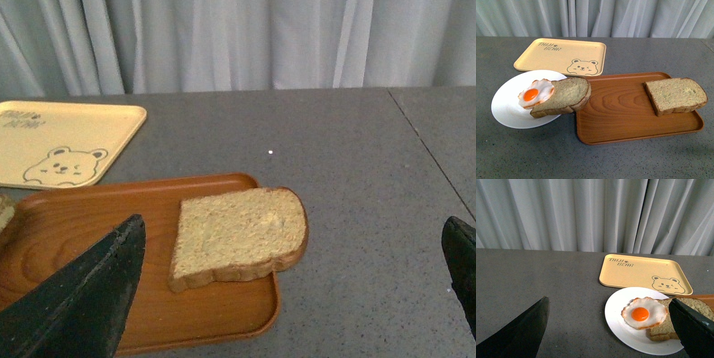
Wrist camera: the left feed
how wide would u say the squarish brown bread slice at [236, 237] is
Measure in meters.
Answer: 0.139 m
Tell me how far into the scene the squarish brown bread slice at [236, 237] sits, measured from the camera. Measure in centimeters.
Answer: It's roughly 37.1 cm from the lens.
